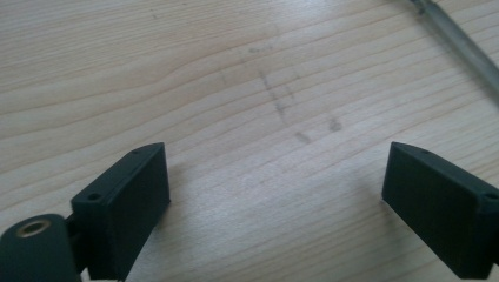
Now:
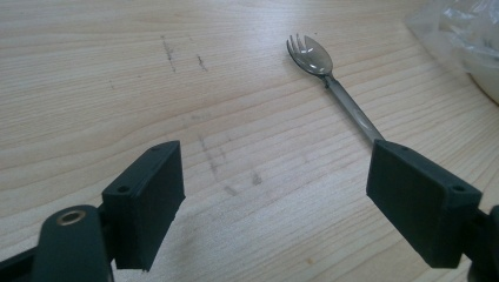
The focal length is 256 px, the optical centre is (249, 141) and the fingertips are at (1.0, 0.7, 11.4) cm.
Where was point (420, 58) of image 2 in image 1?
out of view
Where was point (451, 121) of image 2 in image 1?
out of view
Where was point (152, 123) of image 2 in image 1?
[203, 57]
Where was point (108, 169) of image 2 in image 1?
[155, 109]
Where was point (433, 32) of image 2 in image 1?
out of view
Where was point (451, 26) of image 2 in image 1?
out of view
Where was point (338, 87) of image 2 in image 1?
[437, 12]
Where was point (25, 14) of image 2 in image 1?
out of view
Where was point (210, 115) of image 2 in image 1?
[271, 48]
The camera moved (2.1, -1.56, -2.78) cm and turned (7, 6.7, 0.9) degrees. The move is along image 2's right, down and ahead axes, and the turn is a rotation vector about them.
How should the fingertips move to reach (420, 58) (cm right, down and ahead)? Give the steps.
Match in image 1: out of view, so can't triangulate
Depth by eye ≈ 23.2 cm
Right of the camera ≈ 15.7 cm
Down from the camera ≈ -7.6 cm
Offset = (right, down, depth) - fingertips = (15.7, -7.6, 23.2) - (1.0, 0.7, 11.4) = (14.7, -8.3, 11.8) cm
Would closing now pinch that exact spot? no
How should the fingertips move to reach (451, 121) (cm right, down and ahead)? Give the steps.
Match in image 1: out of view, so can't triangulate
Depth by eye ≈ 19.4 cm
Right of the camera = (x - centre x) * depth / focal length = (451 - 249) * 19.4 / 256 = 15.3 cm
Down from the camera = (y - centre y) * depth / focal length = (121 - 141) * 19.4 / 256 = -1.5 cm
Offset = (right, down, depth) - fingertips = (15.3, -1.5, 19.4) - (1.0, 0.7, 11.4) = (14.3, -2.2, 8.0) cm
Would closing now pinch that exact spot? no
